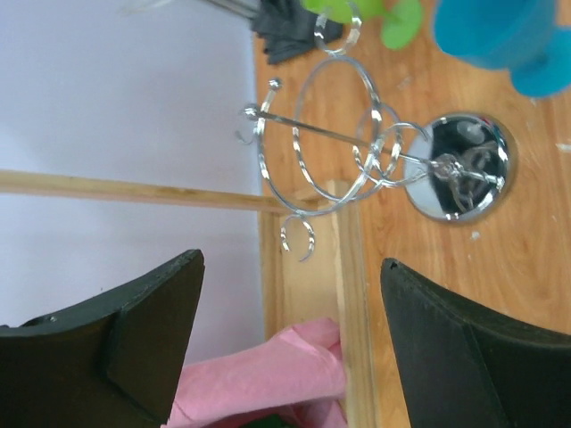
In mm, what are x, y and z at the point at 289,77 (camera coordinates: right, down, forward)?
(-3, -309, 767)

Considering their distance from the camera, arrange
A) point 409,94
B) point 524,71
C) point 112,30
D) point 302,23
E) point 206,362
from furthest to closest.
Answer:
point 112,30 > point 302,23 > point 409,94 > point 524,71 > point 206,362

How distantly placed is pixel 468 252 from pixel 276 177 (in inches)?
18.01

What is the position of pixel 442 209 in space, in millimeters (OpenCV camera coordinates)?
(196, -10, 452)

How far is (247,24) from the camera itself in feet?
3.101

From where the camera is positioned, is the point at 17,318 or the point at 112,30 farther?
the point at 112,30

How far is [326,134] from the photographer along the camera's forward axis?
1.091 feet

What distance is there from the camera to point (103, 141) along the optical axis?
677 mm

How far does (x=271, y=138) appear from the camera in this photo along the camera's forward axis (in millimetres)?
813

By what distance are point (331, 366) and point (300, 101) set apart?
1.731 feet

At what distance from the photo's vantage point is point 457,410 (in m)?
0.079

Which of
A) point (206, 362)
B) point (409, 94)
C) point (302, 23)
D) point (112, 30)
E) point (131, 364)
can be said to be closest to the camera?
point (131, 364)

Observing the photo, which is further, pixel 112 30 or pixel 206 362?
pixel 112 30

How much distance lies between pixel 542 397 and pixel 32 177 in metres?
0.482

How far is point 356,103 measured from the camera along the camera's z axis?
60.6cm

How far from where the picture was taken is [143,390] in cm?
9.3

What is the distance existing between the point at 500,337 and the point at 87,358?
0.080 metres

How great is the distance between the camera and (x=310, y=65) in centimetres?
71.1

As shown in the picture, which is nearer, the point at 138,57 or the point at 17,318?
the point at 17,318

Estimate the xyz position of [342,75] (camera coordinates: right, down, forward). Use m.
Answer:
(0.094, -0.260, 0.638)

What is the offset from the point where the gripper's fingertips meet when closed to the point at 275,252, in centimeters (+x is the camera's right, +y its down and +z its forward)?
(-3.3, 5.8, 59.6)

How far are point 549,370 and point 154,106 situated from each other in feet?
2.682

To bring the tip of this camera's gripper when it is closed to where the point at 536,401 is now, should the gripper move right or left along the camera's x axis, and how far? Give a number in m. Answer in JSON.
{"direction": "right", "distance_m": 0.041}

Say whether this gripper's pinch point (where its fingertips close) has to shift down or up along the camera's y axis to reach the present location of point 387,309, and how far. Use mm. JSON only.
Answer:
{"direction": "down", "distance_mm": 18}

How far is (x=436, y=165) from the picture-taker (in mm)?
452

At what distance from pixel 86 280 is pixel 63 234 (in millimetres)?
89

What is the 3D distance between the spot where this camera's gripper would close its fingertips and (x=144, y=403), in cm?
7.5
